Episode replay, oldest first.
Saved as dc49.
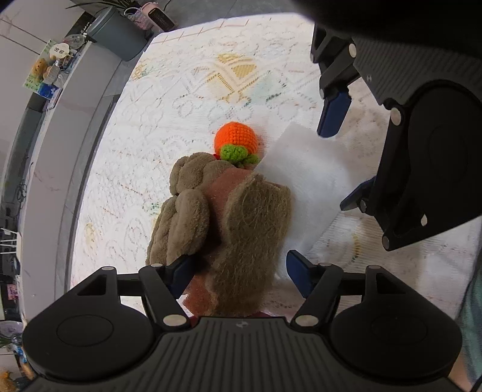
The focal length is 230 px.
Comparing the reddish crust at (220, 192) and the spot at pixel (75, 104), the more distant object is the spot at pixel (75, 104).
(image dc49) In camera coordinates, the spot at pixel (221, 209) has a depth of 138 mm.
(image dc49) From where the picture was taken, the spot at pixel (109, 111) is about 1065 mm away.
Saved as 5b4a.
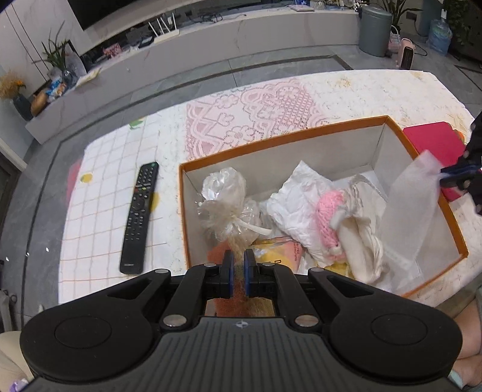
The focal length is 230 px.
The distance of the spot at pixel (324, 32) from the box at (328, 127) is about 1577 mm.
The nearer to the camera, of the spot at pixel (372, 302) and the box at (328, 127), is the spot at pixel (372, 302).
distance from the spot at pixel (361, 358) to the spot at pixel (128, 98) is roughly 1810 mm
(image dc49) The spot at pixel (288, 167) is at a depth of 192 mm.
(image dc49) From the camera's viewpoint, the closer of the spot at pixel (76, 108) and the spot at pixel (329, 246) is the spot at pixel (329, 246).
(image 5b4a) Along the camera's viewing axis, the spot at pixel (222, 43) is 1255 mm out.
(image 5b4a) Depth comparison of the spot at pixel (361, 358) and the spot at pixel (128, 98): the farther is the spot at pixel (128, 98).
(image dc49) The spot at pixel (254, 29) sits 241 mm from the camera.
